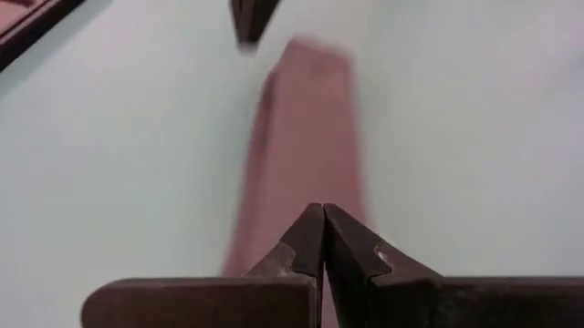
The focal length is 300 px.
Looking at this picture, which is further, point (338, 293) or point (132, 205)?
point (132, 205)

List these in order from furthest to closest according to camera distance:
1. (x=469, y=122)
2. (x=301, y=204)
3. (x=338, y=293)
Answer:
(x=469, y=122) > (x=301, y=204) > (x=338, y=293)

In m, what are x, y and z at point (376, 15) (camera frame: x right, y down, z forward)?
(0.094, -0.174, 0.338)

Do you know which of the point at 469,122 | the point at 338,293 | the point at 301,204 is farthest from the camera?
the point at 469,122

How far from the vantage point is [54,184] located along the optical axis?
0.24 meters

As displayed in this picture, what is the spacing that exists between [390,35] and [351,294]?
321 millimetres

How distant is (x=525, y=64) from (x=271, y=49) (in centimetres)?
26.7

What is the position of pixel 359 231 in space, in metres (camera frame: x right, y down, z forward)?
(0.018, 0.018, 0.080)

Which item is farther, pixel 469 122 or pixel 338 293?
pixel 469 122

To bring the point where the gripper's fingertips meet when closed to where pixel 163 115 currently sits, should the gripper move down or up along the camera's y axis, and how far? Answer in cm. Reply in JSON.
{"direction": "up", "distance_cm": 6.7}

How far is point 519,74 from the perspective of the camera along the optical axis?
0.984 ft

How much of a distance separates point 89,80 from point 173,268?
0.22 meters

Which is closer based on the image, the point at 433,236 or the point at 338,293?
the point at 338,293

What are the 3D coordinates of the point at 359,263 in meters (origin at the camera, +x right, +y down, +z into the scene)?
(0.014, 0.021, 0.064)

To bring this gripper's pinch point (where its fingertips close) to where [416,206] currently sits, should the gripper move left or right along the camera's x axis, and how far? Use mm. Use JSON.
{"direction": "right", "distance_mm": 85}

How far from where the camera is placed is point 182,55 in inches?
12.18

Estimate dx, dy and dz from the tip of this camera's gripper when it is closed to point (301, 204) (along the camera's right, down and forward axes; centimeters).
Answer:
(-0.6, 0.5, 7.5)

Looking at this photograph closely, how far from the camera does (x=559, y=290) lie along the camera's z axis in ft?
0.12

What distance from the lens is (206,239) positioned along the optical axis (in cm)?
21.9

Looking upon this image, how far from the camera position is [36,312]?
7.75 inches

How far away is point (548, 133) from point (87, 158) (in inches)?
16.11

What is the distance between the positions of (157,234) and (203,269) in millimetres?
45

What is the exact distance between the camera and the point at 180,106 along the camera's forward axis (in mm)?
278

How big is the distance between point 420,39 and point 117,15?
13.63 inches

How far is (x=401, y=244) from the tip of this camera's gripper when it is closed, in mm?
131

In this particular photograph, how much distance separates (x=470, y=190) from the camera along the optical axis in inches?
9.29

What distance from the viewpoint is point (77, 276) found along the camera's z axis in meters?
0.21
